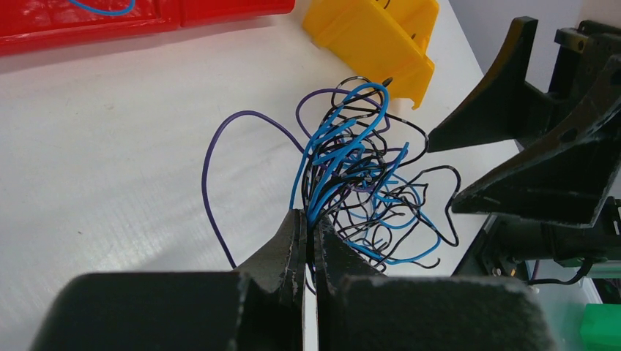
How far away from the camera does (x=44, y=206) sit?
17.6 cm

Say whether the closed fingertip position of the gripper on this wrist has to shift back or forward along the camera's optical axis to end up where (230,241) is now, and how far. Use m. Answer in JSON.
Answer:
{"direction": "forward", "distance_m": 0.090}

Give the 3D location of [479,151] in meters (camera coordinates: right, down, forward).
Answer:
(0.295, -0.048, 0.546)

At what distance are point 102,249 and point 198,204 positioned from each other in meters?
0.065

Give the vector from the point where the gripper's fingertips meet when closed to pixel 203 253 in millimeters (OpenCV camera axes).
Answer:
(-76, 34, 75)

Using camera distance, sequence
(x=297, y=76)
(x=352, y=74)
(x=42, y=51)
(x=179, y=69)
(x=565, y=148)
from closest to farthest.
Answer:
(x=565, y=148) → (x=42, y=51) → (x=179, y=69) → (x=297, y=76) → (x=352, y=74)

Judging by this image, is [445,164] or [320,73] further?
[445,164]

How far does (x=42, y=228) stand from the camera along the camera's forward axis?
0.569 ft

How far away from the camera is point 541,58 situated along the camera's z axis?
616 millimetres

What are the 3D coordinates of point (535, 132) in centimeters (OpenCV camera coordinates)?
(18.1, -3.8, 24.9)

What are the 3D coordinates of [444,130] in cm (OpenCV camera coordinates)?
(12.0, -4.4, 28.1)

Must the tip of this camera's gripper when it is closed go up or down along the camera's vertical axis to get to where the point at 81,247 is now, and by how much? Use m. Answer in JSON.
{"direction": "down", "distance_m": 0.021}

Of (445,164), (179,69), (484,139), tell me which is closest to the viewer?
(179,69)

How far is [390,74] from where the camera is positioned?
0.366 meters

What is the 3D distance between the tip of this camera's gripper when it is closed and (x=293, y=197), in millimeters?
128

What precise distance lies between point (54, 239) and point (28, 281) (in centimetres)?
2.3

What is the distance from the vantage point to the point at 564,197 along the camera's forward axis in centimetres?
19.6

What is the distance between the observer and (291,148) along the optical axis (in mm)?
297

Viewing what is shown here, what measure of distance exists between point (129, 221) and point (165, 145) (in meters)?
0.059

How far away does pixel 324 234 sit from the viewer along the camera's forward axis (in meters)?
0.108

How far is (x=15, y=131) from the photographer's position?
177mm

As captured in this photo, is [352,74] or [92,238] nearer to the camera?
[92,238]

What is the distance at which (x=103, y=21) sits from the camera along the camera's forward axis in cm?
18.4

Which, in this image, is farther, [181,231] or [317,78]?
[317,78]

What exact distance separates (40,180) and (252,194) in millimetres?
134

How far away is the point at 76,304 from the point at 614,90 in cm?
22.0

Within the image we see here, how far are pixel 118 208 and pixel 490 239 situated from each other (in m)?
0.493
